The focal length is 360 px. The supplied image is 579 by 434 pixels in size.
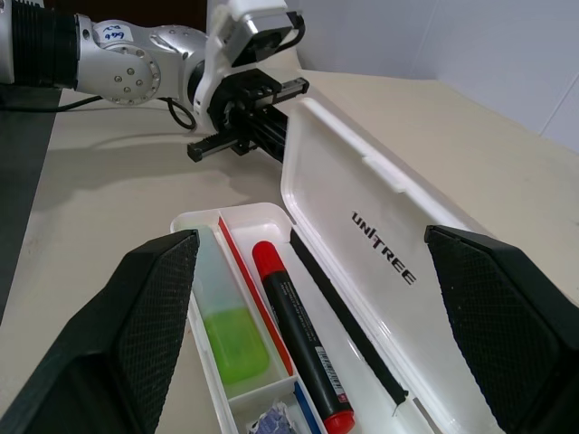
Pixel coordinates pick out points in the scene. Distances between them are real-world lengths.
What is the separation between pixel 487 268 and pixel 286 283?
6.64 inches

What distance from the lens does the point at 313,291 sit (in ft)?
0.839

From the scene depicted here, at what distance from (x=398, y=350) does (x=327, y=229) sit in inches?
3.84

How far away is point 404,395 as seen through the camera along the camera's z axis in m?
0.202

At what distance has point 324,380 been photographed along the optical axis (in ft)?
0.616

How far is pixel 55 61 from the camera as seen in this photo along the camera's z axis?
260mm

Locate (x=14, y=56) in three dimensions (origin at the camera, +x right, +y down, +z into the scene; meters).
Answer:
(-0.191, -0.113, 0.249)

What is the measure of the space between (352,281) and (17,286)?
0.704ft

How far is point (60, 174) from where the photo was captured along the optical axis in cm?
30.2

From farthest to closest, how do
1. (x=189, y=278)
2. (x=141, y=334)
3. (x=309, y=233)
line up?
(x=309, y=233) → (x=189, y=278) → (x=141, y=334)

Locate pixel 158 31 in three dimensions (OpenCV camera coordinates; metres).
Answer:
(-0.103, -0.153, 0.290)

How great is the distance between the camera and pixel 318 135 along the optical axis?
257mm

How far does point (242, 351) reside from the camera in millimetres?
198

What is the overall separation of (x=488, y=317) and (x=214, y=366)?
0.152m

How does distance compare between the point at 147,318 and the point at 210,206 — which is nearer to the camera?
the point at 147,318

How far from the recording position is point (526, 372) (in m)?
0.062

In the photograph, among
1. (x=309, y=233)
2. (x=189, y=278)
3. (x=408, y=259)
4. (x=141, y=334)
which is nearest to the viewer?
(x=141, y=334)

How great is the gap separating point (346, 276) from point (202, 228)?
0.113 metres

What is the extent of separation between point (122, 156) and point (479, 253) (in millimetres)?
335

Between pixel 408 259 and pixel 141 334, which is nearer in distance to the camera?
pixel 141 334

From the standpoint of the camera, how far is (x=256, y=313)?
0.225m

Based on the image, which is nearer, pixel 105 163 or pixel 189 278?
pixel 189 278

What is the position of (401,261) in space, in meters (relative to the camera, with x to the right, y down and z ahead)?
(0.070, 0.027, 0.213)
